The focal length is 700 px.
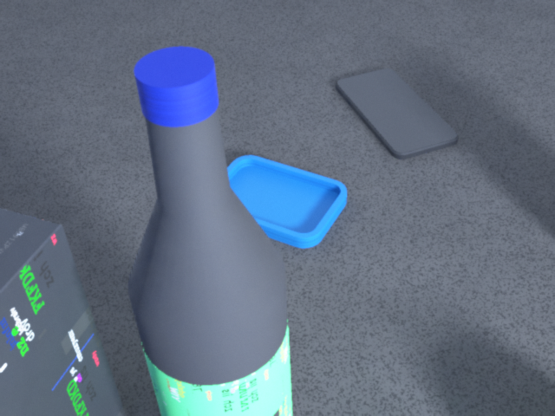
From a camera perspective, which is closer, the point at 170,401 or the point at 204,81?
the point at 204,81

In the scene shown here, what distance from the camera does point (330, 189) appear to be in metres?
0.664

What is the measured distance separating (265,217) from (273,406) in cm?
28.6

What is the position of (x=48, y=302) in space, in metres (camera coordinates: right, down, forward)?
(-0.118, 0.049, 0.364)

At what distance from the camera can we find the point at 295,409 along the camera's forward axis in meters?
0.495

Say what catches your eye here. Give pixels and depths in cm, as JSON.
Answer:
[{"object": "phone", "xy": [396, 113], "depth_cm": 74.5}, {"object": "bottle", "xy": [204, 259], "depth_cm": 30.0}]

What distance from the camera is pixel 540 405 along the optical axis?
490 mm

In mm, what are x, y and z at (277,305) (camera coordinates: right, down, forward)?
(0, 46, 329)

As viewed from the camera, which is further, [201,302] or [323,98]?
[323,98]

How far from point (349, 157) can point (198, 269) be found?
16.77 inches

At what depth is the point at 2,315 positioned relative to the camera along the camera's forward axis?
33.1cm

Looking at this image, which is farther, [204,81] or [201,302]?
[201,302]

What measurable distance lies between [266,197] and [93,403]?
11.15 inches

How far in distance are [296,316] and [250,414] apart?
0.656 ft

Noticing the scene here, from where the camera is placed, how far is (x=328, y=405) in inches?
19.54

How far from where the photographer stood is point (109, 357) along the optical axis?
1.754 feet

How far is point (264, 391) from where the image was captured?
1.169 ft

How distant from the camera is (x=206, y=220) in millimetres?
295
